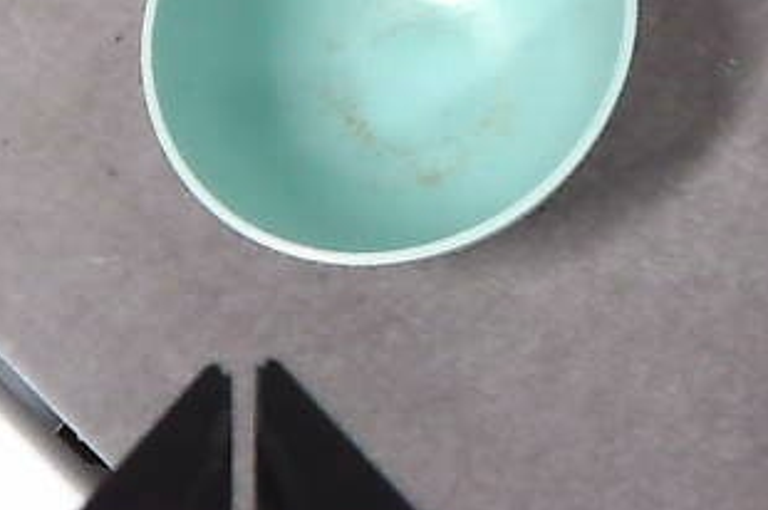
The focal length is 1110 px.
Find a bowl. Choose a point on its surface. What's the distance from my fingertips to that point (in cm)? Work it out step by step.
Where the fingertips would meet: pixel (246, 400), depth ≈ 12.3 cm
Bowl: pixel (392, 25), depth ≈ 31.8 cm
Ahead = object depth − fingertip depth = 31.8 − 12.3 = 19.5 cm
Right of the fingertips ≈ 4.3 cm
Down from the fingertips ≈ -6.0 cm
Total distance = √(ahead² + right² + down²) = √(19.5² + 4.3² + (-6.0)²) = 20.9 cm
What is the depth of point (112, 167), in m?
0.343
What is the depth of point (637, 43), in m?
0.300
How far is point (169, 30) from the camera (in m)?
0.299
